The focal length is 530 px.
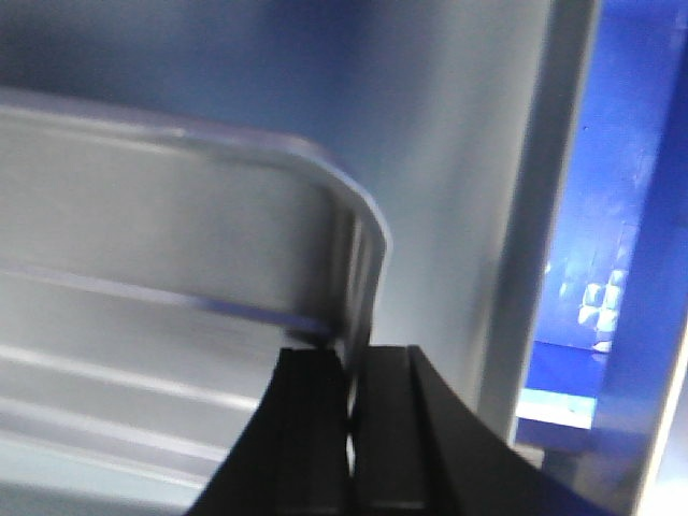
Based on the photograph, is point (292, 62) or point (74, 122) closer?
point (74, 122)

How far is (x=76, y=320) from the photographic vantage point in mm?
150

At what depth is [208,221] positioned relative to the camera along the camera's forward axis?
5.21 inches

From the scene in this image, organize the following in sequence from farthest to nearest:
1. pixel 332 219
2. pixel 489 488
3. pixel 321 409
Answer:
pixel 332 219, pixel 321 409, pixel 489 488

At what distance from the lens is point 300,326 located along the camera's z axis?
137 mm

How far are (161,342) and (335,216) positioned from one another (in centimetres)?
6.2

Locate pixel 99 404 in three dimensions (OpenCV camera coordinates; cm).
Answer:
(-7.3, 4.9, 16.1)

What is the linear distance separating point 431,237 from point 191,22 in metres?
0.106

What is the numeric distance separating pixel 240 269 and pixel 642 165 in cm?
12.7

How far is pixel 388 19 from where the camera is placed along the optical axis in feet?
0.573

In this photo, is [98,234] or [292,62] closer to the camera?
[98,234]

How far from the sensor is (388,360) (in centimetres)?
10.6

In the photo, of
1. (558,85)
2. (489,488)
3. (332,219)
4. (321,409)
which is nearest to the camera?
(489,488)

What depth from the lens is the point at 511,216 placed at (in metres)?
0.176

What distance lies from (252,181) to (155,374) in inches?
2.61

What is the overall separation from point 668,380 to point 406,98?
11.5 cm

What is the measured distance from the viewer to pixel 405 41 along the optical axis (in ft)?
0.577

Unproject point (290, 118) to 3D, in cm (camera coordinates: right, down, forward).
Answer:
(-1.7, -4.1, 17.7)

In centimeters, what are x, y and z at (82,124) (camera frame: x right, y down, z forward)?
(-6.3, -2.8, 13.0)

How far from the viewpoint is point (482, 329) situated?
0.183 m

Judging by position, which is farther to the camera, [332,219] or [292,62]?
[292,62]

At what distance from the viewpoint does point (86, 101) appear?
142 millimetres

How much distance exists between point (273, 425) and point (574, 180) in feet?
0.426
